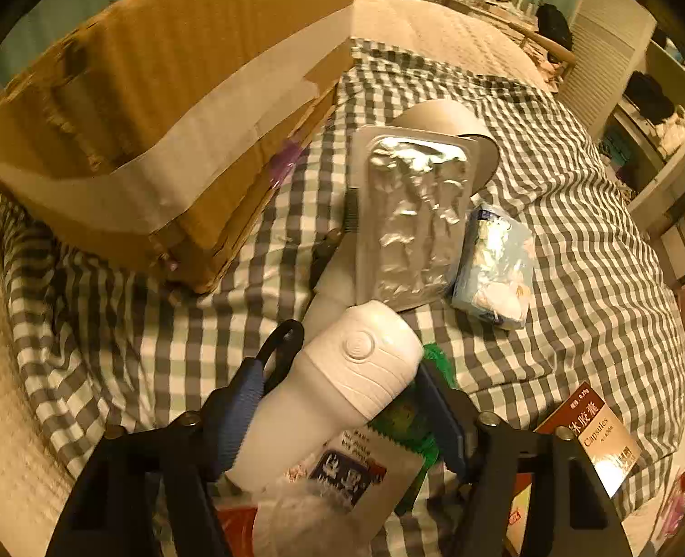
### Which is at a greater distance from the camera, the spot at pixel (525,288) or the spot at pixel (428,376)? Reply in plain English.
The more distant is the spot at pixel (525,288).

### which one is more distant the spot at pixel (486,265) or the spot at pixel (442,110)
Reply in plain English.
The spot at pixel (486,265) is further away.

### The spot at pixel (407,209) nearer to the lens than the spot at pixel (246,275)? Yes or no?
yes

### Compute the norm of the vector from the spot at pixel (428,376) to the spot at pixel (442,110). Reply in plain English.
They're about 132 millimeters apart.

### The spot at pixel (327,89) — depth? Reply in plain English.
Approximately 161 millimeters.

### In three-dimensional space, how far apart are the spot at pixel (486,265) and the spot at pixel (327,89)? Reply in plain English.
Estimated: 155 millimeters.

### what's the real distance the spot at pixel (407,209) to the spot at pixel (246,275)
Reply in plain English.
~94 millimeters

